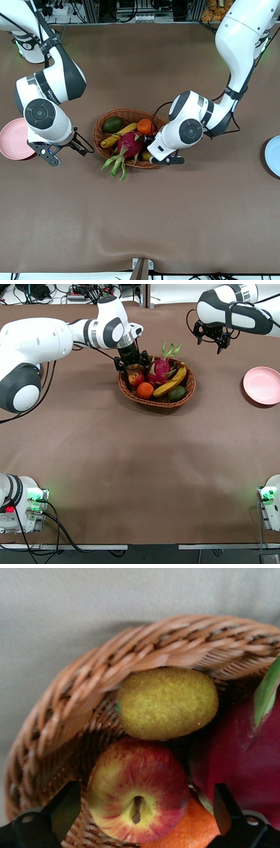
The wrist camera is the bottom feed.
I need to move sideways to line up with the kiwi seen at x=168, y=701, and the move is 0.014 m to the right.
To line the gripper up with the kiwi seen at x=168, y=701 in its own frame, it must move 0.070 m up.
